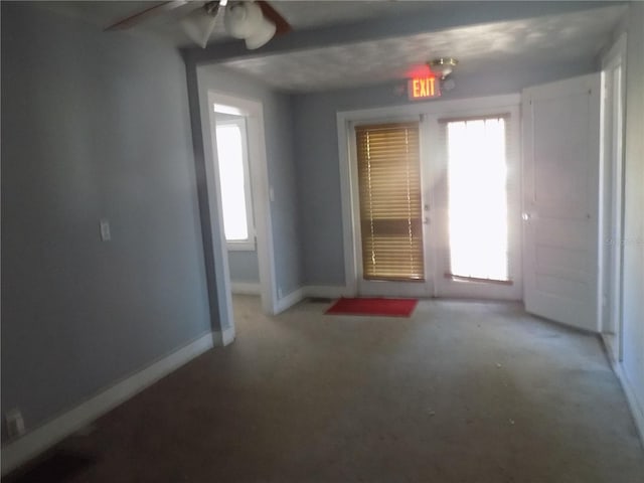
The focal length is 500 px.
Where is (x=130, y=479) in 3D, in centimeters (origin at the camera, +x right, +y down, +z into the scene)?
(-95, 118, 249)

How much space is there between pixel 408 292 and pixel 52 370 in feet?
12.0

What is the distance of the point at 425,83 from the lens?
187 inches

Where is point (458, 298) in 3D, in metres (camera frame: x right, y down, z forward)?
(1.44, 0.60, 5.34)

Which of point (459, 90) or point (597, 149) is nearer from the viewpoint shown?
point (597, 149)

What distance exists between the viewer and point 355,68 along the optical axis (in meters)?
4.33

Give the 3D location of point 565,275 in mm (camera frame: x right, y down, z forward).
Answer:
(2019, 280, 4191)

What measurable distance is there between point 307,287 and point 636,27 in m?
4.05

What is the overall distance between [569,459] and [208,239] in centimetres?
294

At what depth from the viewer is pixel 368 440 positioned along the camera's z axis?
8.81 feet

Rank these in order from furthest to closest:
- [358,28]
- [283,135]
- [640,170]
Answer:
[283,135] → [358,28] → [640,170]

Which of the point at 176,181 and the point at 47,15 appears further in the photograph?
the point at 176,181

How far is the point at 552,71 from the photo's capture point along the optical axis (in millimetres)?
4609

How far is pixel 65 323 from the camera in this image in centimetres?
292

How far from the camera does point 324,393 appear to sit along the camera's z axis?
10.8 ft

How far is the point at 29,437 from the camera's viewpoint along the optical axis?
272 centimetres

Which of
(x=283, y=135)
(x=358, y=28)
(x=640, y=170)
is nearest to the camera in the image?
(x=640, y=170)

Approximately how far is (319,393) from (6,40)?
2685 mm

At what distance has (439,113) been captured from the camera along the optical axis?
5.12 m

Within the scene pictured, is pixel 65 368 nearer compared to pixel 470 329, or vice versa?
pixel 65 368

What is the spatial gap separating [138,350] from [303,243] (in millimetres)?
2685

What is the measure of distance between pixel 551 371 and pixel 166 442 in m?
2.49

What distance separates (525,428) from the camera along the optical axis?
2701 mm
